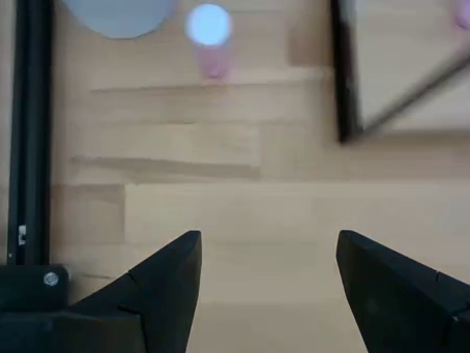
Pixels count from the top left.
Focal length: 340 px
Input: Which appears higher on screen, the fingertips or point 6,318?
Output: the fingertips
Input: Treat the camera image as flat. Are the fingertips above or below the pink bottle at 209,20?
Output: below
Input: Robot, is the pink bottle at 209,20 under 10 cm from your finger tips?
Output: no
